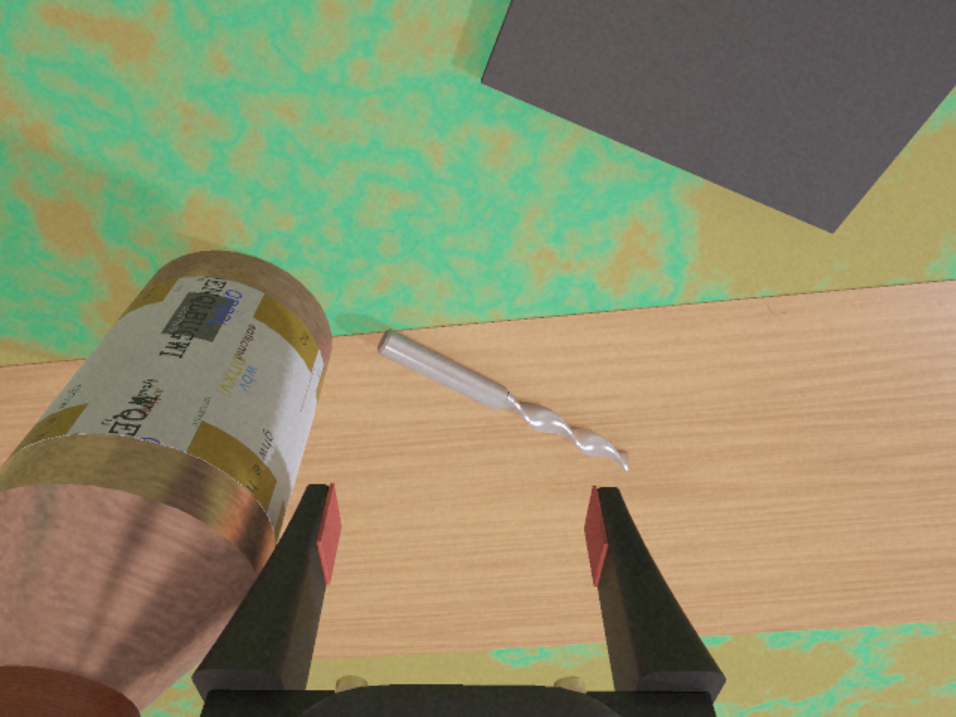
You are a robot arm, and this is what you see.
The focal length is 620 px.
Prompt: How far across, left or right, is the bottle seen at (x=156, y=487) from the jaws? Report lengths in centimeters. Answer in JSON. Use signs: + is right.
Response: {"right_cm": -5.6}

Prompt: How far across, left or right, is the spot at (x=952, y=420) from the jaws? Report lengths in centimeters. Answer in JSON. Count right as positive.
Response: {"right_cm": 17.4}

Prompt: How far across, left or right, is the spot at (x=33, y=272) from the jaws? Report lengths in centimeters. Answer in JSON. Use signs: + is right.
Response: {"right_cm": -12.7}

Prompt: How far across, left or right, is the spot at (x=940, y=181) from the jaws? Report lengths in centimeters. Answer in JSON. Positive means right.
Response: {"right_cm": 12.9}

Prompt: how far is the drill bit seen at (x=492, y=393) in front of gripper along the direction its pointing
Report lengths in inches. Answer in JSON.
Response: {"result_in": 2.3}

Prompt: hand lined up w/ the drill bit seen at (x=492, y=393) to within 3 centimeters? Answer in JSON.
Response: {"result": true}

